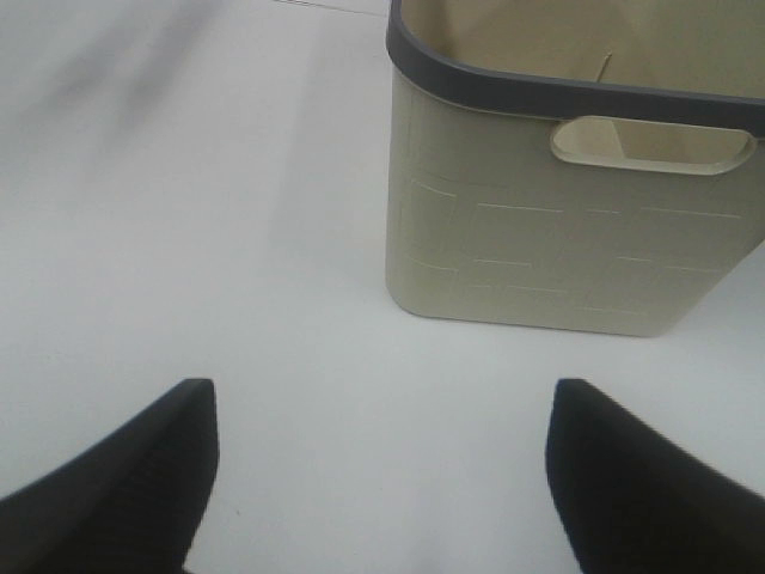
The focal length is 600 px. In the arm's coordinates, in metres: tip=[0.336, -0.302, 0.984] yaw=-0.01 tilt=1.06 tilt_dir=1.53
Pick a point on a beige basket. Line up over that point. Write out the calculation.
Beige basket: at (562, 229)
Spot straight below the gripper: below the picture
Error right in the picture ≈ 0.109 m
Error up in the picture ≈ 0.169 m
Picture right, in the arm's axes = (cos(yaw), sin(yaw)) = (cos(-0.01), sin(-0.01)) = (1.000, -0.010)
Picture up, in the arm's axes = (-sin(yaw), cos(yaw)) = (0.010, 1.000)
Move = error right × picture right + error up × picture up = 0.109 × (1.000, -0.010) + 0.169 × (0.010, 1.000) = (0.111, 0.168) m
Goal = tip + move = (0.336, -0.302) + (0.111, 0.168) = (0.447, -0.134) m
Length of the move = √(0.111² + 0.168²) = 0.201 m
Lined up already (within 0.02 m)? 0.201 ≥ 0.02, so no
